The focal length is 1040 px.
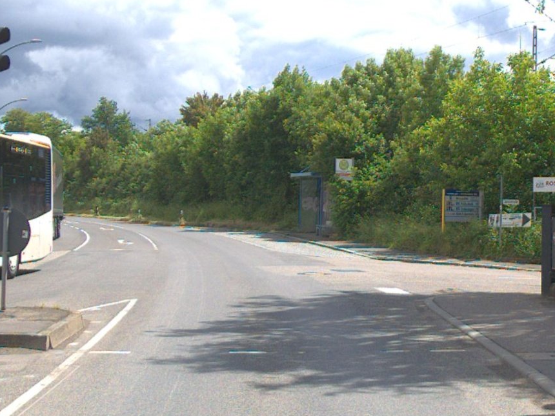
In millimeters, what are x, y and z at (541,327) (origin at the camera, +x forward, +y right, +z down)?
(12078, 3090, 1345)

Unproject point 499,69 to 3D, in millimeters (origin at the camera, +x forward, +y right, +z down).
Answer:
(34638, 7440, -4436)

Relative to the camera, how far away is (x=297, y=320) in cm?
1359

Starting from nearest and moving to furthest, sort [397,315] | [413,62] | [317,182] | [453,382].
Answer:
[453,382] → [397,315] → [413,62] → [317,182]

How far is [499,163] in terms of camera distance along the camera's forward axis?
37663 millimetres

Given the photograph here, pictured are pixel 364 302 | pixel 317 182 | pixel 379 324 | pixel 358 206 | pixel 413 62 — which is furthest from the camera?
pixel 317 182

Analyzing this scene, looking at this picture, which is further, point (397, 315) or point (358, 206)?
point (358, 206)

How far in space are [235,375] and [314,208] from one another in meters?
43.3

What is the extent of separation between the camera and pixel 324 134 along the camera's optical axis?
4652cm

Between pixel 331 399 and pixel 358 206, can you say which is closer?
pixel 331 399

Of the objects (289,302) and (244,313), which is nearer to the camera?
(244,313)

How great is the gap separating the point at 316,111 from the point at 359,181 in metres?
10.9

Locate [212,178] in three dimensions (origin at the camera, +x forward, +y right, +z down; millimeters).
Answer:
(77978, -4786, -2109)

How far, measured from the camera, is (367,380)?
9.11 meters

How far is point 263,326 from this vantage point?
42.6 ft

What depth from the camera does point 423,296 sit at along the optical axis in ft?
58.5

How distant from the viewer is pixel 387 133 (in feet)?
155

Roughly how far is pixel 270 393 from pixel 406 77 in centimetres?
4233

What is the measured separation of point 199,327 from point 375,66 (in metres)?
39.7

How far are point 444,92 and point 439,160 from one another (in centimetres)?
352

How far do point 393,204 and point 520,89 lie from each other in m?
9.36

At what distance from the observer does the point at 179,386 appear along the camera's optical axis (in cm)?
881

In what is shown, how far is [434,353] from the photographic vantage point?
34.5 ft
